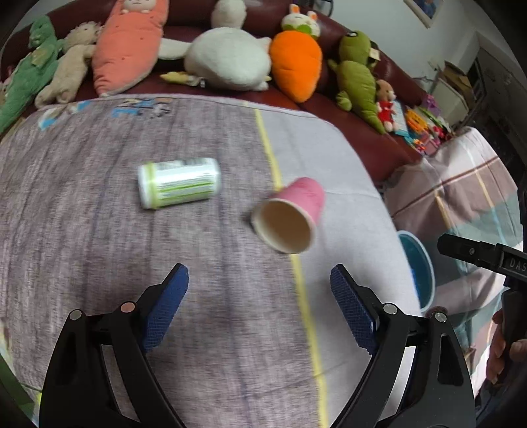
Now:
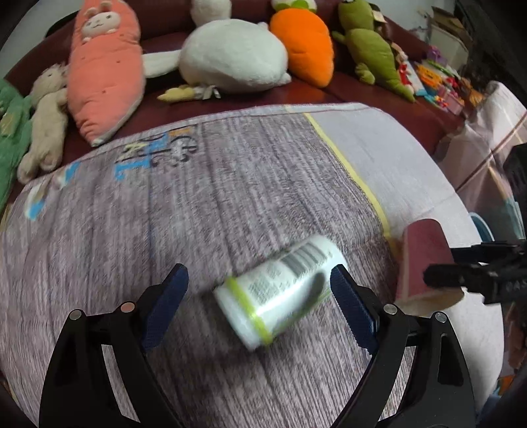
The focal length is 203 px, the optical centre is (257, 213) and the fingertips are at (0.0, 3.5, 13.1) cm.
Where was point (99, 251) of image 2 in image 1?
[86, 151]
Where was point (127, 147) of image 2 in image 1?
[127, 100]
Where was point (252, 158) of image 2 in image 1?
[200, 124]
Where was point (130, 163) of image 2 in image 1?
[125, 109]
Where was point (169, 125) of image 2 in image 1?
[158, 94]
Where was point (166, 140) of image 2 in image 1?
[152, 102]
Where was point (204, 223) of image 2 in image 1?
[155, 149]
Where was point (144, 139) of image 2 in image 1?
[139, 98]
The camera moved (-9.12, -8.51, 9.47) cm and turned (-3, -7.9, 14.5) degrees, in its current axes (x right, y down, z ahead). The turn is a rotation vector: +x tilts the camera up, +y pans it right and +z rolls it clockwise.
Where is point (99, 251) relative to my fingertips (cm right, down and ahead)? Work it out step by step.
Match in image 1: (86, 151)
Lens distortion: too large to triangulate
Depth by eye ≈ 16.8 cm
Right of the camera ≈ -17.3 cm
Down from the camera ≈ 4.1 cm
Offset = (right, down, depth) - fingertips = (-17.3, 4.1, 16.8) - (0.0, 3.5, 13.1) = (-17.3, 0.6, 3.7) cm
Between the fingers? no
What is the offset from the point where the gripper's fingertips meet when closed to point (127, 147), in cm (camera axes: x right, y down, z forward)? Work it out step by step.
Match in image 1: (127, 100)
Lens distortion: too large to triangulate
Depth by eye ≈ 24.0 cm
Right of the camera ≈ -19.0 cm
Down from the camera ≈ -9.7 cm
Offset = (right, down, depth) - fingertips = (-19.0, -9.7, 24.0) - (0.0, 3.5, 13.1) = (-19.0, -13.2, 10.9) cm
Between the fingers? no
